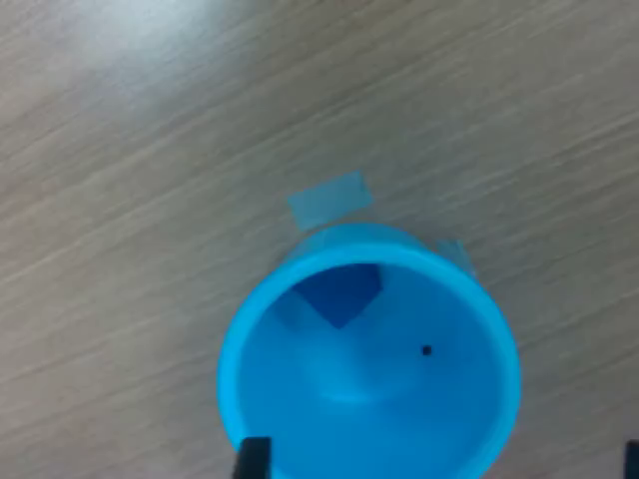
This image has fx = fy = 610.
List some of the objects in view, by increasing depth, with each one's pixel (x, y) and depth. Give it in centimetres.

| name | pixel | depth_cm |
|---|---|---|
| blue tape piece | [322, 204] | 26.1 |
| blue tape piece | [453, 250] | 26.5 |
| blue plastic cup | [367, 352] | 27.1 |

